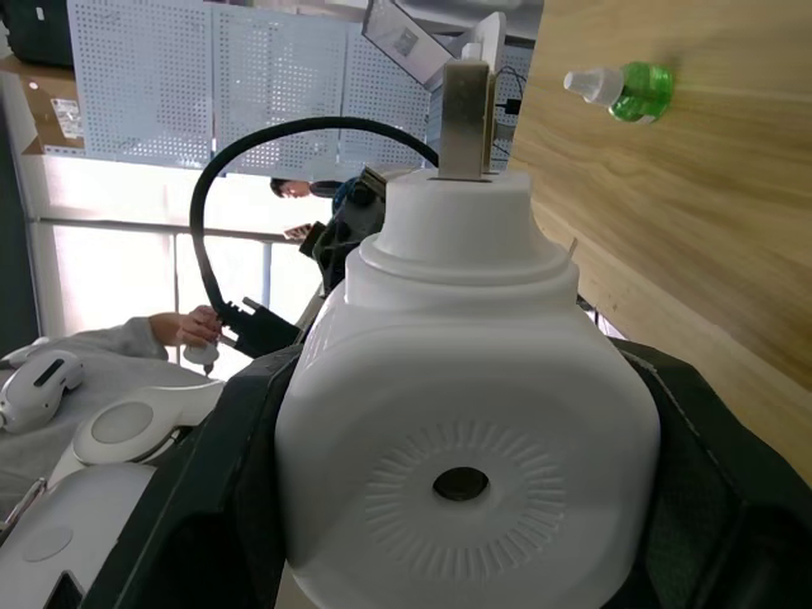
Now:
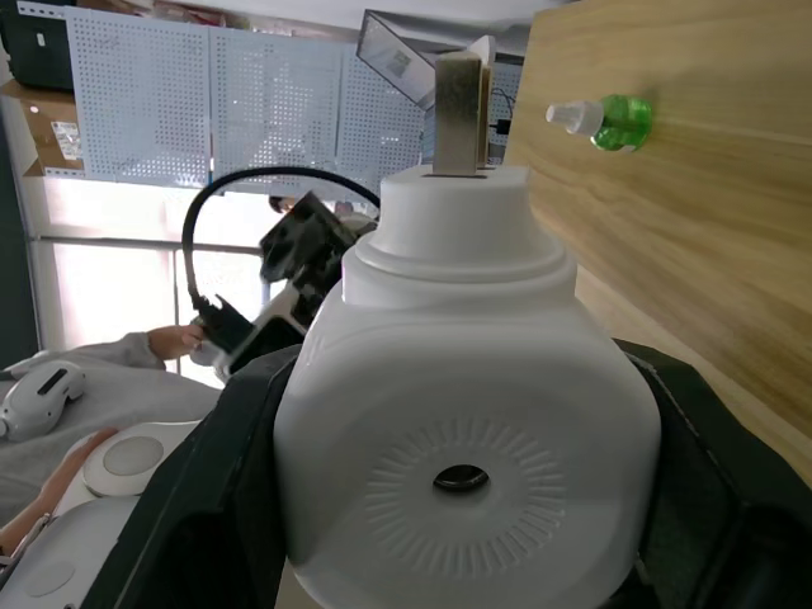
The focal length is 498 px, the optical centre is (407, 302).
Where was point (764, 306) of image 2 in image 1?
[792, 276]
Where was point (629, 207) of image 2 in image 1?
[647, 180]
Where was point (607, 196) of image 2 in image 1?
[623, 169]
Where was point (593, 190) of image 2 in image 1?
[608, 165]
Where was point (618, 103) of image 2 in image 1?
[639, 71]
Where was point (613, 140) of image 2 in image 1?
[631, 110]
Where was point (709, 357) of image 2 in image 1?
[731, 331]
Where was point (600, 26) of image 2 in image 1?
out of view
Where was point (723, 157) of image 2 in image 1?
[751, 124]
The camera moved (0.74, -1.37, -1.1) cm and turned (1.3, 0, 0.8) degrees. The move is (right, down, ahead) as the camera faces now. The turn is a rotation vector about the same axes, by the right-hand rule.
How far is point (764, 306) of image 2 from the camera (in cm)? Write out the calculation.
In image 1: (792, 276)
Lens distortion: small
Corrected for the turn = (792, 276) rotated by (-1.3, 0, -0.8) degrees = (791, 282)
Shift in x = 791 - 764 = 27 px
Pixels from centre = 791 - 407 = 384 px
Depth = (focal length * move right - pixels from centre * move ahead) / shift = (498 * 0.74 - 384 * (-1.1)) / 27 = (368.52 - (-422.4)) / 27 = 790.92 / 27 = 29.3 cm
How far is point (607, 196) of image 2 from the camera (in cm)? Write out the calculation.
In image 1: (623, 169)
Lens distortion: small
Corrected for the turn = (623, 169) rotated by (-1.3, 0, -0.8) degrees = (620, 178)
Shift in y = 178 - 196 = -18 px
Pixels from centre = 178 - 302 = -124 px
Depth = (focal length * move down - pixels from centre * move ahead) / shift = (498 * (-1.37) - (-124) * (-1.1)) / (-18) = (-682.26 - 136.4) / (-18) = -818.66 / (-18) = 45.5 cm
